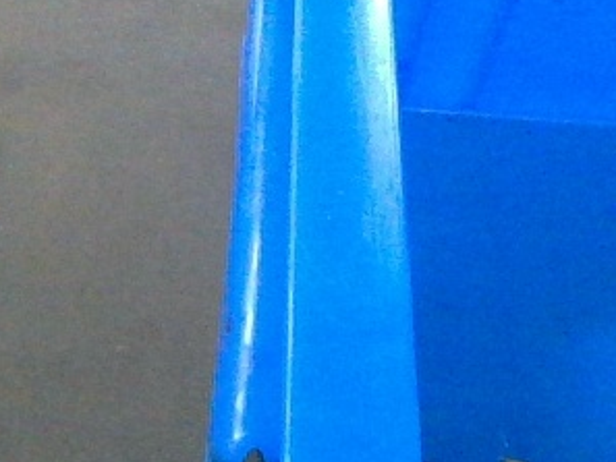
what depth is the surface at (100, 56) at
Use a full sentence.
In camera coordinates, the surface at (100, 56) has a depth of 0.920 meters.
What's the length of the vector from the surface at (100, 56) to the surface at (594, 359)? Use a full sentence.
The Euclidean distance from the surface at (100, 56) to the surface at (594, 359) measures 0.752 meters.
So which is further, the surface at (484, 119) or the surface at (173, 324)? Use a full sentence.
For the surface at (484, 119) versus the surface at (173, 324), the deeper object is the surface at (173, 324).
Calculate the distance from the surface at (438, 38) to the surface at (484, 119). Use a full sentence.
The segment joining the surface at (438, 38) and the surface at (484, 119) has a length of 0.039 meters.
Could you tell me how far apart the surface at (173, 324) and the surface at (490, 15) really are? Use a full sentence.
distance from the surface at (173, 324) to the surface at (490, 15) is roughly 0.329 meters
